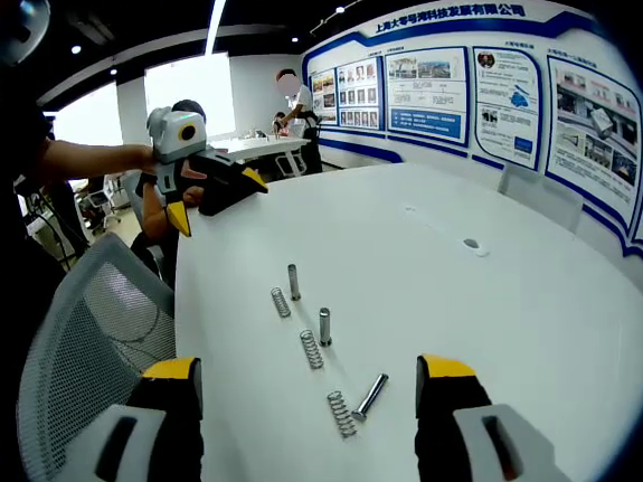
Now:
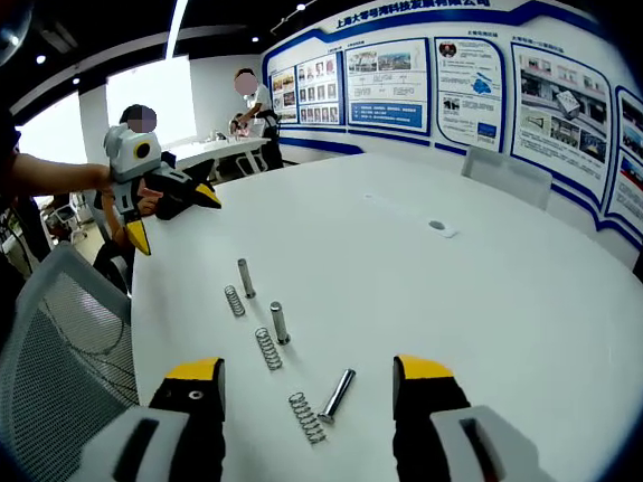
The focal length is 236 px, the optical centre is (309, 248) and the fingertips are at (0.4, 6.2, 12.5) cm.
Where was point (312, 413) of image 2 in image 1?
[347, 410]
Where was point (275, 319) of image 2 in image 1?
[322, 323]
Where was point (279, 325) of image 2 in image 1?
[323, 329]
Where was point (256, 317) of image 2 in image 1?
[301, 319]
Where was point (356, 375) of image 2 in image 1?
[389, 380]
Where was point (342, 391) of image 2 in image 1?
[375, 393]
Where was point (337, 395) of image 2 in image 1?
[370, 396]
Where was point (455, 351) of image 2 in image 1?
[479, 360]
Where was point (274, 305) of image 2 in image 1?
[323, 311]
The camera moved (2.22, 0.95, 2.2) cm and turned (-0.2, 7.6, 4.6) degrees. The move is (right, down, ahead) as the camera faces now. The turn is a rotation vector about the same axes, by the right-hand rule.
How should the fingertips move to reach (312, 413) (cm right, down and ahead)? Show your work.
Match in image 1: (347, 410)
Lens distortion: too large to triangulate
Depth by eye ≈ 17.7 cm
Right of the camera ≈ 0.3 cm
Down from the camera ≈ 15.0 cm
Offset = (right, down, depth) - fingertips = (0.3, 15.0, 17.7) - (0.4, 6.2, 12.5) = (-0.1, 8.8, 5.2) cm
Would the fingertips close on that exact spot? no
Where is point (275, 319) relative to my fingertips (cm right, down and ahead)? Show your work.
Match in image 1: (322, 323)
Lens distortion: too large to triangulate
Depth by eye ≈ 22.9 cm
Right of the camera ≈ -3.4 cm
Down from the camera ≈ 7.2 cm
Offset = (right, down, depth) - fingertips = (-3.4, 7.2, 22.9) - (0.4, 6.2, 12.5) = (-3.8, 1.0, 10.4) cm
Would the fingertips close on that exact spot? no
